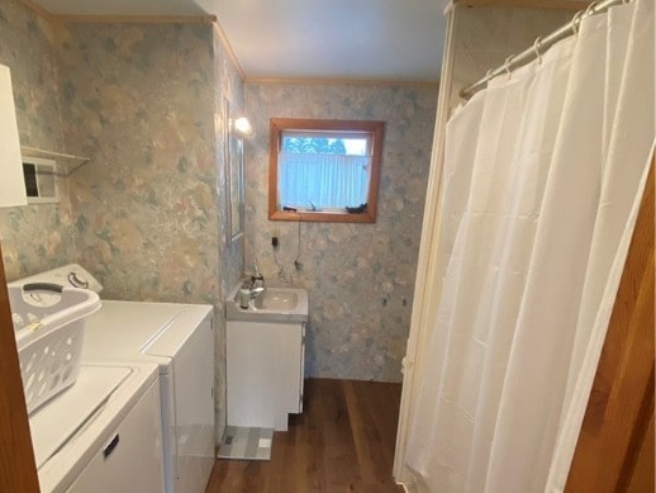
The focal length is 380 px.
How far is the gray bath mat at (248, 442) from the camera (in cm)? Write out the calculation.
Opposite edges: (221, 442), (272, 446)
True span ~ 32.8 cm
Span in the image = sqrt((272 - 221)**2 + (446 - 442)**2) = 51 px
Distance from the camera = focal length * true span / span in the image = 380 * 32.8 / 51 = 244.4 cm
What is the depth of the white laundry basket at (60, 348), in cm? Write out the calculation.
Opposite edges: (30, 281), (30, 416)
True span ~ 35.1 cm
Span in the image = 416 - 281 = 135 px
Distance from the camera = focal length * true span / span in the image = 380 * 35.1 / 135 = 98.8 cm
